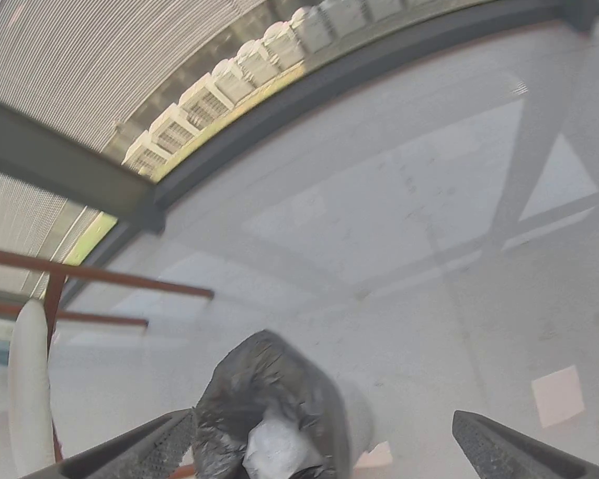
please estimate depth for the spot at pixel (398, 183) Roughly 53.2 cm
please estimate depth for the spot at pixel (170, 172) Roughly 91.8 cm
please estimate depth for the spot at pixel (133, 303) Roughly 91.6 cm
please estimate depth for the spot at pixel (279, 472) Roughly 26.7 cm
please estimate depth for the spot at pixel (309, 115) Roughly 72.7 cm
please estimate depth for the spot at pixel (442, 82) Roughly 55.2 cm
